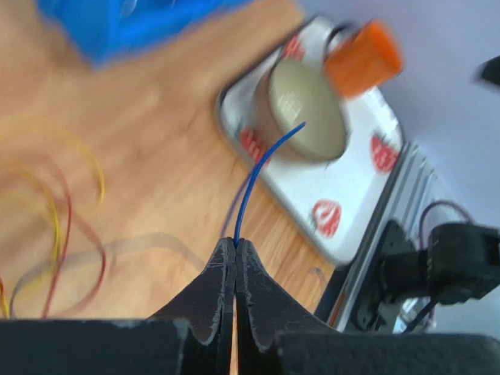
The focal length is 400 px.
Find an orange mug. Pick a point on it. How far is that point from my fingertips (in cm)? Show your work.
Where the fingertips would meet: at (235, 252), depth ≈ 14.9 cm
Orange mug: at (363, 63), depth ≈ 56.7 cm
Forward = object depth − fingertip depth = 56.7 − 14.9 = 41.8 cm
Right of the fingertips ≈ 18.2 cm
Down from the fingertips ≈ -21.9 cm
Total distance = √(forward² + right² + down²) = √(41.8² + 18.2² + (-21.9)²) = 50.6 cm
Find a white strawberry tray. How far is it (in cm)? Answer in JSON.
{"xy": [327, 194], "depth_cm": 52.8}
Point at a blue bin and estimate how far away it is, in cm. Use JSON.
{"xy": [112, 28], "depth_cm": 31.0}
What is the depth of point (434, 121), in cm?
69.9
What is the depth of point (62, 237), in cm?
30.8
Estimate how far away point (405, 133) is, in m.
0.736
